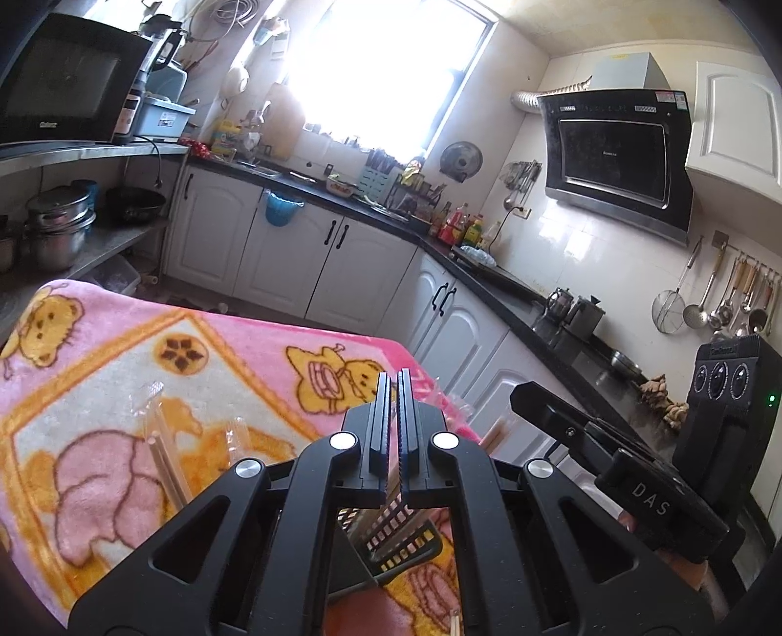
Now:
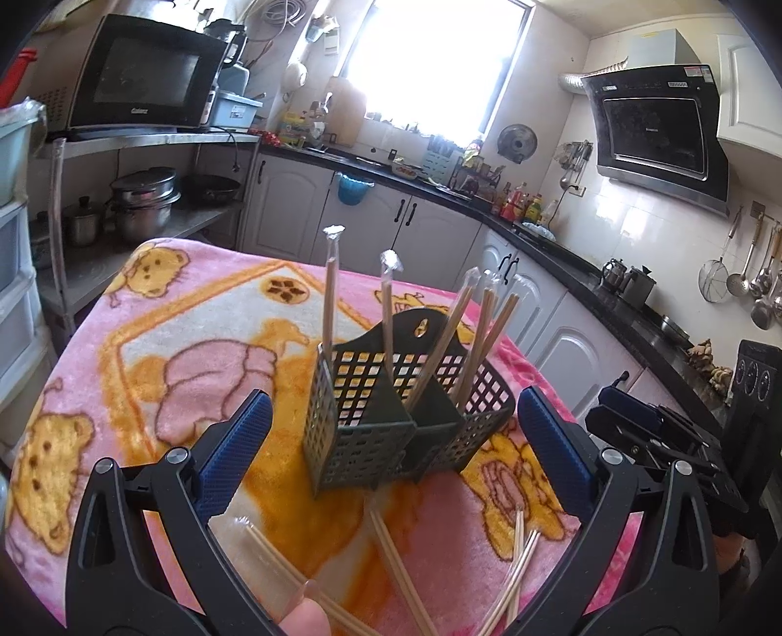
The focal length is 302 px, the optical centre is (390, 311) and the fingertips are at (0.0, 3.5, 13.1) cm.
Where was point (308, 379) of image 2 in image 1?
[200, 484]
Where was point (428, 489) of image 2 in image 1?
[346, 611]
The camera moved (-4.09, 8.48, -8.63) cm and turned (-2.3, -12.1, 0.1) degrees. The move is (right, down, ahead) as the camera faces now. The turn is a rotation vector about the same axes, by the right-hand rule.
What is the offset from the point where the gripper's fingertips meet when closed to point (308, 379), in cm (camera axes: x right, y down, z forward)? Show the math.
Same point in image 1: (200, 484)
Lens distortion: too large to triangulate
Depth ≈ 35.3 cm
Right of the camera ≈ -10.0 cm
Down from the camera ≈ 8.2 cm
From the fingertips = (right, down, depth) - fingertips = (-10.0, 8.2, 35.3) - (0.0, 3.5, 13.1) = (-10.0, 4.7, 22.2) cm
Would the fingertips close on that exact spot? no
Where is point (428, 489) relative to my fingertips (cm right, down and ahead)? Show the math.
Same point in image 1: (346, 611)
Lens distortion: too large to triangulate
Depth ≈ 27.2 cm
Right of the camera ≈ 4.0 cm
Down from the camera ≈ 18.4 cm
From the fingertips = (right, down, depth) - fingertips = (4.0, 18.4, 27.2) - (0.0, 3.5, 13.1) = (4.0, 14.9, 14.1) cm
Would the fingertips close on that exact spot? no
